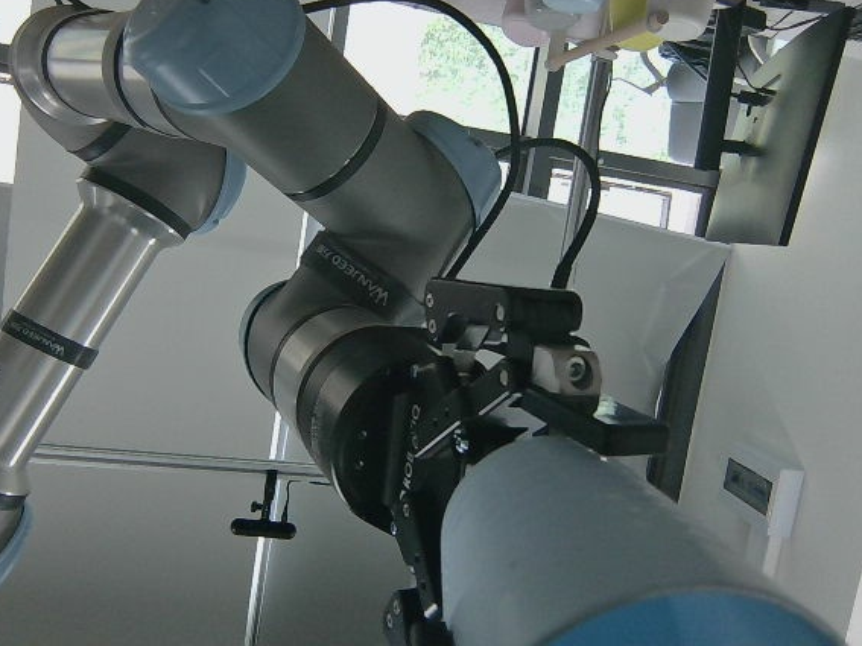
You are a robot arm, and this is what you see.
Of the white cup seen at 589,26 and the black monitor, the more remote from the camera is the black monitor.
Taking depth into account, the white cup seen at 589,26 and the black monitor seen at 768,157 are 0.396 metres apart.
